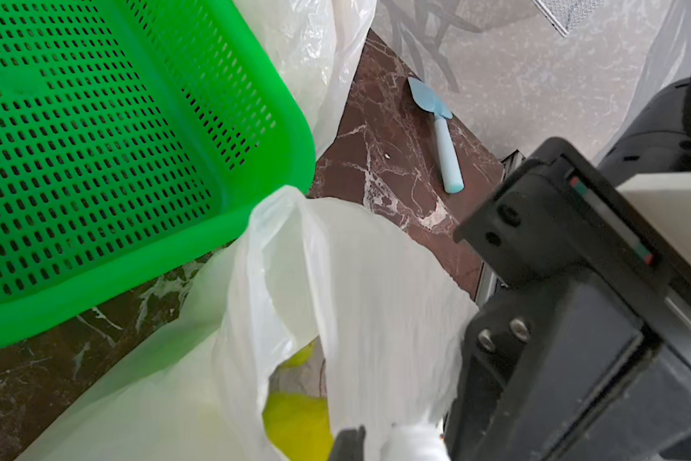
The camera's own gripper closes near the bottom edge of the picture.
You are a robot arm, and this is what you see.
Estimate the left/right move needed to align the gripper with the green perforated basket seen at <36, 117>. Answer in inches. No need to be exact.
10 inches to the left
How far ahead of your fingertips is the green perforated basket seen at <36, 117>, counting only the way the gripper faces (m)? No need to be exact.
~0.25 meters
